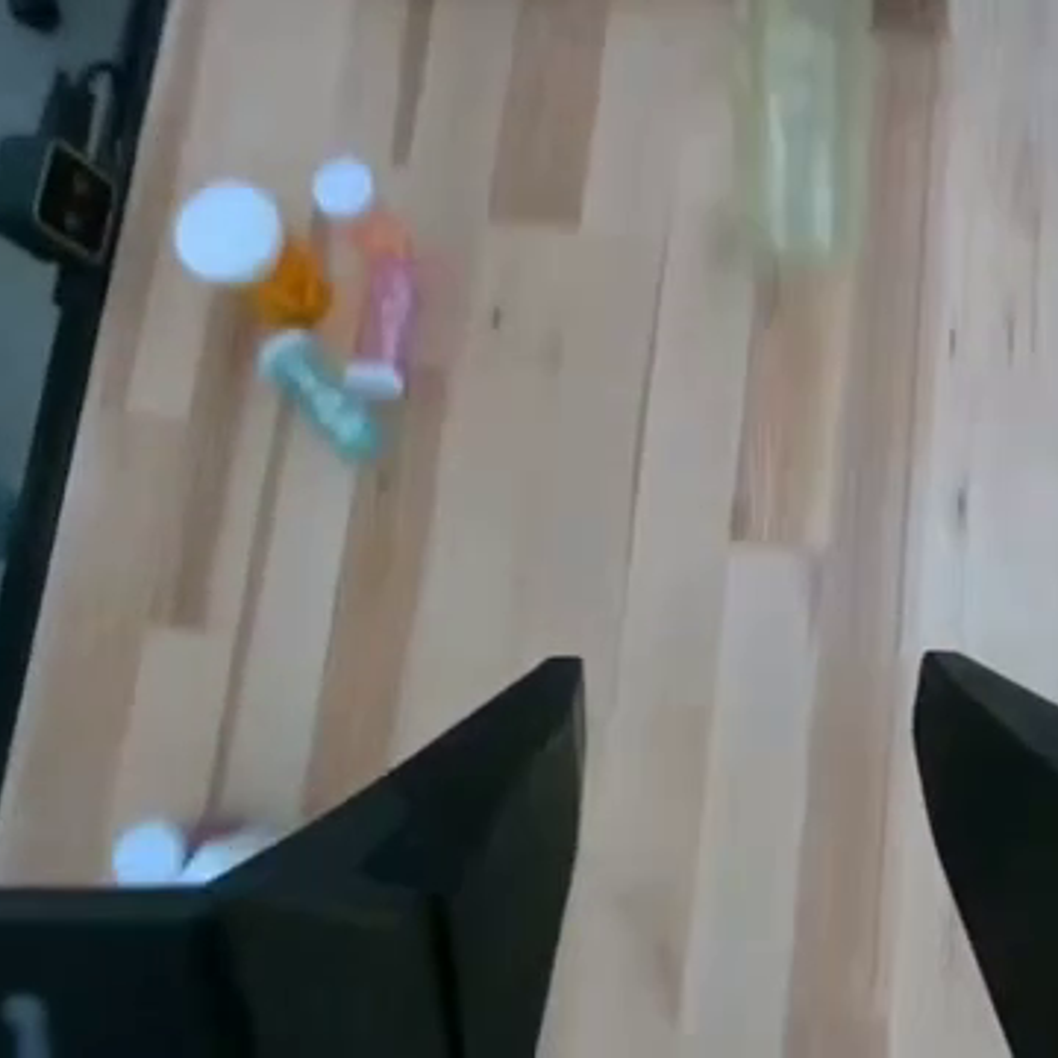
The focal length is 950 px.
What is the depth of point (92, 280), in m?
0.466
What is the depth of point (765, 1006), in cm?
39.9
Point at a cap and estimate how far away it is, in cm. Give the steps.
Location: (230, 233)
Edge pixels: (174, 233), (283, 233)
Apparent size = 283 - 174 = 109 px
Real size ~ 4.7 cm
Depth = focal length * real size / apparent size = 950 * 4.7 / 109 = 41.0 cm
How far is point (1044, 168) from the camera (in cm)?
45.3
